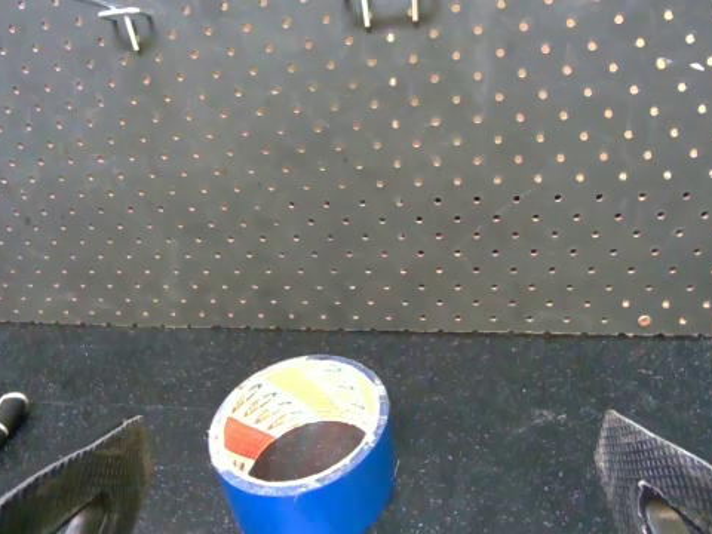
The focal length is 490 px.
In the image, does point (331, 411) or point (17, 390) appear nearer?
point (331, 411)

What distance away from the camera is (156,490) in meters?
0.273

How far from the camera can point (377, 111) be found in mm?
306

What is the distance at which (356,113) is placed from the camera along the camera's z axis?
30.9cm

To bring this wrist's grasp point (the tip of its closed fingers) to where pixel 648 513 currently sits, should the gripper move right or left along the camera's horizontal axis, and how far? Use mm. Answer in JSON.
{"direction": "right", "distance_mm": 47}

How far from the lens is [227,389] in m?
0.339

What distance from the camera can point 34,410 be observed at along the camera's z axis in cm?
34.3

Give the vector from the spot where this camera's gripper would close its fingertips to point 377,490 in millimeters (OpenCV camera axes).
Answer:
(7, 78, 137)

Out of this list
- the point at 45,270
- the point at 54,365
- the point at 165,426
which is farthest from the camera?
the point at 45,270

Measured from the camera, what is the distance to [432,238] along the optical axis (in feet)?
1.097

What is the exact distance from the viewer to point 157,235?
1.239ft

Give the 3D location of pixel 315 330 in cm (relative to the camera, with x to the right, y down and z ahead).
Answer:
(-3.2, 5.0, 38.6)

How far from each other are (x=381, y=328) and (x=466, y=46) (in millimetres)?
204

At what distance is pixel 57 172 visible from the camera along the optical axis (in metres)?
0.372

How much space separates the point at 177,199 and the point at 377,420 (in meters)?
0.225

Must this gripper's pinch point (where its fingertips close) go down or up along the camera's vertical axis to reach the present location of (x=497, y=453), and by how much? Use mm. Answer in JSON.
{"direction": "down", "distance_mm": 72}

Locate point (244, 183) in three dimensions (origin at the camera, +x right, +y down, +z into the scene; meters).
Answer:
(-0.078, -0.059, 0.345)

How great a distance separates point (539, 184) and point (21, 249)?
40.9 cm

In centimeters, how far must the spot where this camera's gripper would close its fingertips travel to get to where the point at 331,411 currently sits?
20.0

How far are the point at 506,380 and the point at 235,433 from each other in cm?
17.3

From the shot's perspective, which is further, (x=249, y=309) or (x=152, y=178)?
(x=249, y=309)

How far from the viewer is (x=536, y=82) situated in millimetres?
280

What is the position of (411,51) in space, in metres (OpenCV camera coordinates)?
(0.033, -0.128, 0.287)

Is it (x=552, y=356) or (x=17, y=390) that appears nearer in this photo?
(x=552, y=356)

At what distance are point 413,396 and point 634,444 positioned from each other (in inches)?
9.15

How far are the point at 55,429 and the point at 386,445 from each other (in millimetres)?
229

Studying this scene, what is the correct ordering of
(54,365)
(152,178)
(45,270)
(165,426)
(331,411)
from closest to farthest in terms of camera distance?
(331,411), (165,426), (152,178), (54,365), (45,270)
